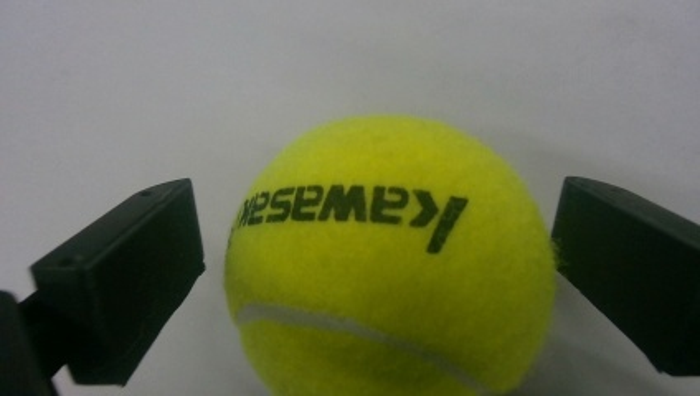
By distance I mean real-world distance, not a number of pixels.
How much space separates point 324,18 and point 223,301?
11.9 centimetres

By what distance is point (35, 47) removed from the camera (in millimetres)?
175

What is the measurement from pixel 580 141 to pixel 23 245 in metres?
0.206

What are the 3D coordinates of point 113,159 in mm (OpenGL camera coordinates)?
(-96, 16, -145)

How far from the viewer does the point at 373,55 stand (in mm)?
142

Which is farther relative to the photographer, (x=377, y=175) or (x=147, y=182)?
(x=147, y=182)

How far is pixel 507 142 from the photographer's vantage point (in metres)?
0.121

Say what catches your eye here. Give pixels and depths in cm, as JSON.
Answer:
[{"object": "yellow tennis ball", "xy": [388, 261], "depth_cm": 5.0}]

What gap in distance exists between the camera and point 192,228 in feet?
0.276

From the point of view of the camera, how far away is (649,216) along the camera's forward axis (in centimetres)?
6.6

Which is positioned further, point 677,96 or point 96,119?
point 96,119

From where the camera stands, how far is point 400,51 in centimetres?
14.0

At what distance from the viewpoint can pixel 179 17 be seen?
0.545 feet

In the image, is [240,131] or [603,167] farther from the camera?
[240,131]

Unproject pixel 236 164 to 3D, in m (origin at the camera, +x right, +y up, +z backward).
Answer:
(-0.042, 0.013, -0.135)

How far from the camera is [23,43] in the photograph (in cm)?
17.7

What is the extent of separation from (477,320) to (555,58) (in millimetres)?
117

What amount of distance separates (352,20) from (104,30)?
4.77 inches
